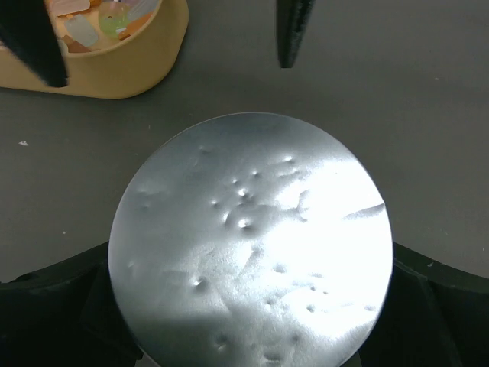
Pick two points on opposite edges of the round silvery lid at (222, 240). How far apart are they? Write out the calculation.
True span ≈ 7.7 cm
Opposite edges: (110, 240), (391, 240)
Apparent span = 391 − 110 = 281 px
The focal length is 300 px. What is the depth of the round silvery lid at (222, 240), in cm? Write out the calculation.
Distance = focal length × true span ÷ apparent span = 300 × 7.7 ÷ 281 = 8.2 cm
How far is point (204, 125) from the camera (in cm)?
9.6
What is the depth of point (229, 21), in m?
0.209
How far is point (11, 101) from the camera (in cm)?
19.8
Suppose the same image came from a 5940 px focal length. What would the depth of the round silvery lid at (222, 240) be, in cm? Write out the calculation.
Distance = focal length × true span ÷ apparent span = 5940 × 7.7 ÷ 281 = 162.8 cm
